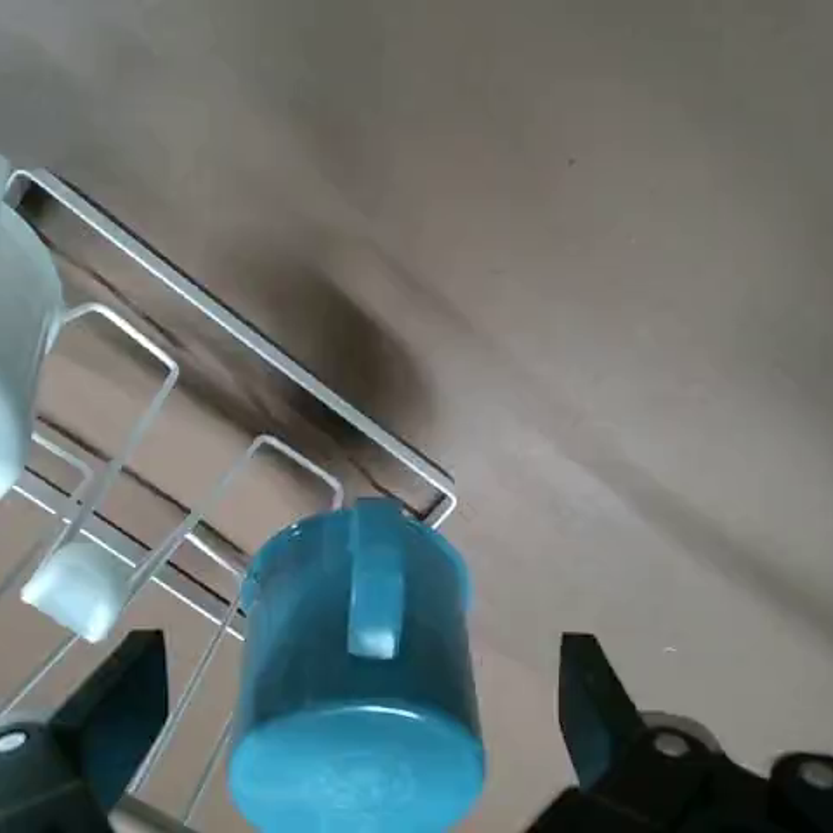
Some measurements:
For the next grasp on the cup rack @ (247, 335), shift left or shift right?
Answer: left
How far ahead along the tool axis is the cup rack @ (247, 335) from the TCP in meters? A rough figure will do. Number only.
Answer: 0.15
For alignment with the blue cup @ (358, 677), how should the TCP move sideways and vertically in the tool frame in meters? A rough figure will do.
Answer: left by 0.00; down by 0.01
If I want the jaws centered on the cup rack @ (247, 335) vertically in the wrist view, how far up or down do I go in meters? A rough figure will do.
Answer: up by 0.07
